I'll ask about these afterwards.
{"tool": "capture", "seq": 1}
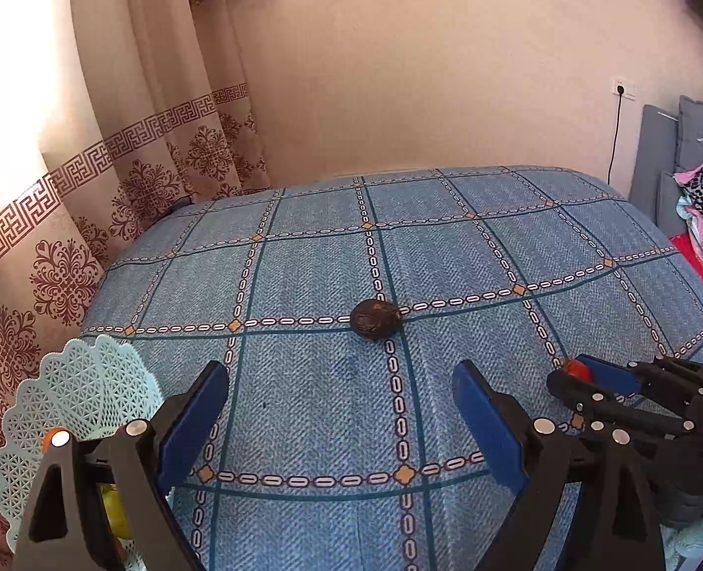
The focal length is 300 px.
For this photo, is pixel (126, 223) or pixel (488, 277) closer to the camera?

Pretty sure it's pixel (488, 277).

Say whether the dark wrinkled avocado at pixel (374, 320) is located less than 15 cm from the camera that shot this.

no

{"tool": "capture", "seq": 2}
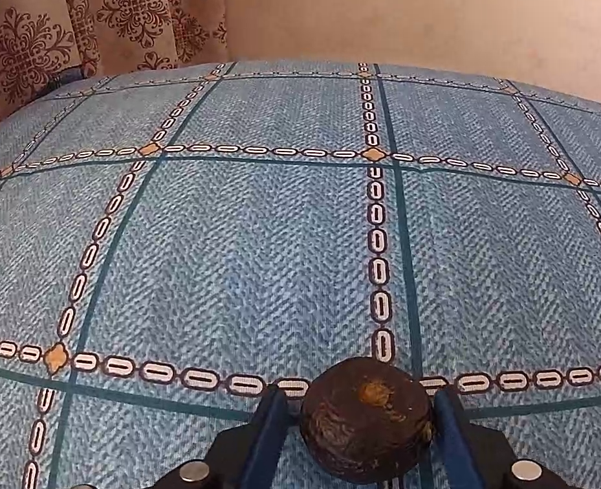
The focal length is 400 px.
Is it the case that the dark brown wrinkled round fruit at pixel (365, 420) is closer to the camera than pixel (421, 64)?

yes

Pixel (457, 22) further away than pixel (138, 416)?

yes

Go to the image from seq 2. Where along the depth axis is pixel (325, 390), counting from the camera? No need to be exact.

11 cm, roughly.

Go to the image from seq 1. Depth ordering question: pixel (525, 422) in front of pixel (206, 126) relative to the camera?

yes

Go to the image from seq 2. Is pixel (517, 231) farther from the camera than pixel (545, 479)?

yes

